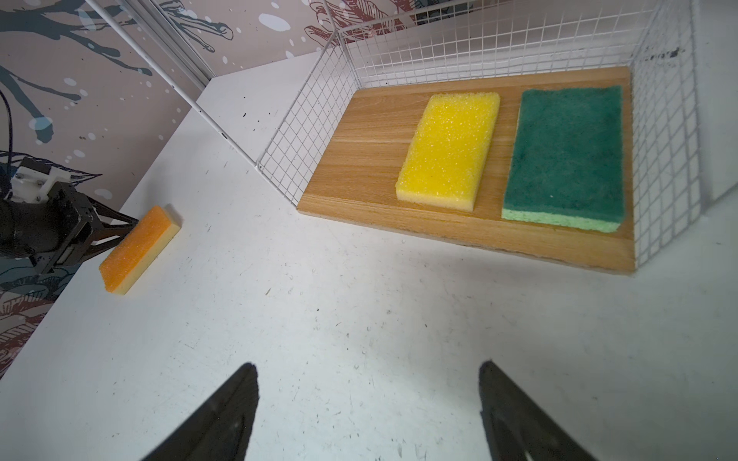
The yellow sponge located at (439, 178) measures 2.7 in across.
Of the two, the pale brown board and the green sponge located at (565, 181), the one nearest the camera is the green sponge.
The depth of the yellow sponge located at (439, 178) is 8.8 in.
